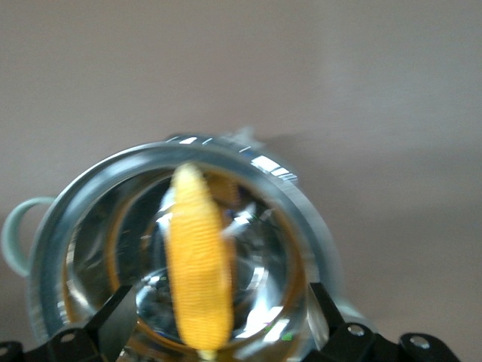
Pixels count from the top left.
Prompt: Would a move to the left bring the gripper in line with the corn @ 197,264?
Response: yes

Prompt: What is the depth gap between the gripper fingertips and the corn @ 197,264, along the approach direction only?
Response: 3.2 centimeters

